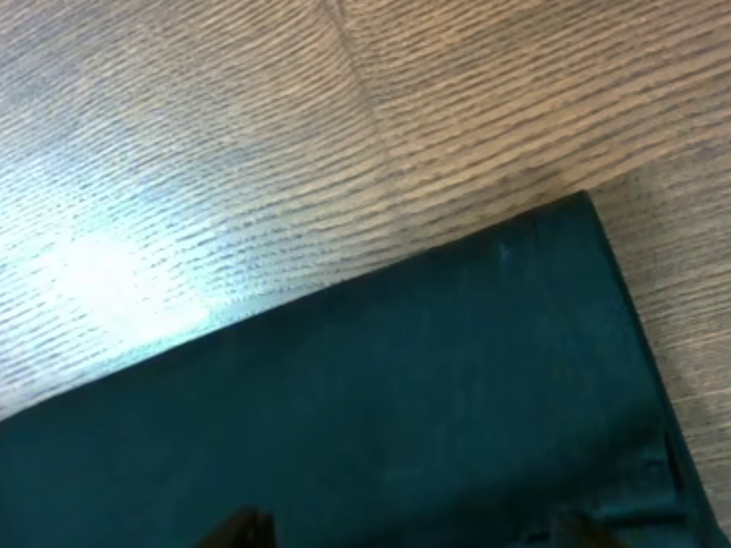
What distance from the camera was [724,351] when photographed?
0.168 m

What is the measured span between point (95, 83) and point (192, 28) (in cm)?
3.9

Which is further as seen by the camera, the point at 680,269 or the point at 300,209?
the point at 300,209

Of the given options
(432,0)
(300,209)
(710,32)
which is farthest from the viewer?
(300,209)

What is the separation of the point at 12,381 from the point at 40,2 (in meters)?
0.134

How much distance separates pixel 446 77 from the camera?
0.593ft

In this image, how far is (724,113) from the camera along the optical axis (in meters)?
0.160

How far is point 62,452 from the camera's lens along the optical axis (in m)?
0.239

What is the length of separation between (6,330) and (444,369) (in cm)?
16.6

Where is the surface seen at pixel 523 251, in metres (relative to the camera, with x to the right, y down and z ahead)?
(0.044, -0.006, 0.176)

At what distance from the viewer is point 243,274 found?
0.210m

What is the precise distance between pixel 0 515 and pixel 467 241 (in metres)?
0.211

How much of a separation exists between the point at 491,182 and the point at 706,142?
0.057 m

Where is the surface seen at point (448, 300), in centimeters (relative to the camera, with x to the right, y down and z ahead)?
(2.4, 0.8, 18.4)

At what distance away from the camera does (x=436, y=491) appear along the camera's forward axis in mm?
193

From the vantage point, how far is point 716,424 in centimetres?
17.1

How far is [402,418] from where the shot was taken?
0.194 meters

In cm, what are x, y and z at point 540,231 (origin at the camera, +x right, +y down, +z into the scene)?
(4.9, -1.2, 17.5)

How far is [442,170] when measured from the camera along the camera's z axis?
18.5cm

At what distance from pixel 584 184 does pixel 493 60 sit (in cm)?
4.2

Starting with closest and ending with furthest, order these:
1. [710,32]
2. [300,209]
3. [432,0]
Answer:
[710,32] < [432,0] < [300,209]

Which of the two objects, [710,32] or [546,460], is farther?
[546,460]
